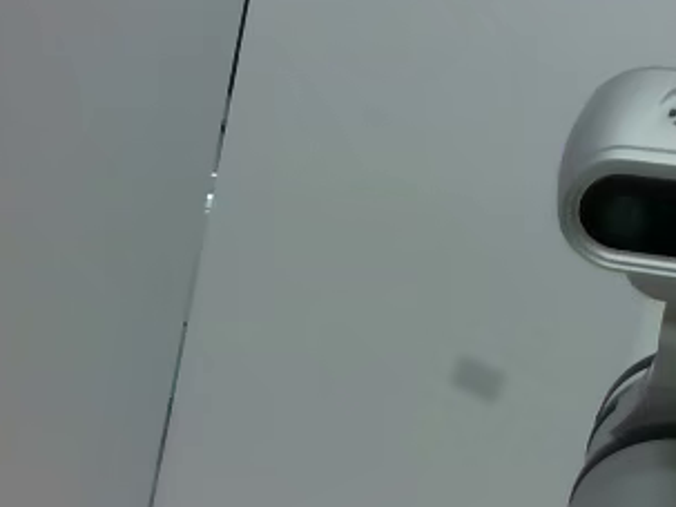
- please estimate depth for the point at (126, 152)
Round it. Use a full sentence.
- In this image, the depth of the point at (126, 152) is roughly 78 cm.
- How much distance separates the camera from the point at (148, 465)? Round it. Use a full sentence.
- In camera coordinates, the point at (148, 465) has a depth of 88 cm.
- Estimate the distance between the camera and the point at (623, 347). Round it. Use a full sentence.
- The range from the camera to the point at (623, 347) is 82 cm.
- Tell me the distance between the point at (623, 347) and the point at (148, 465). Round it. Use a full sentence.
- Measured point to point, the point at (623, 347) and the point at (148, 465) are 31 cm apart.
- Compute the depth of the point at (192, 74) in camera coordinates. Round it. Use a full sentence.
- The range from the camera to the point at (192, 74) is 85 cm.
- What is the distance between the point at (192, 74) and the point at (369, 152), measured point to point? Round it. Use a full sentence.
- distance from the point at (192, 74) to the point at (369, 152) is roughly 12 cm
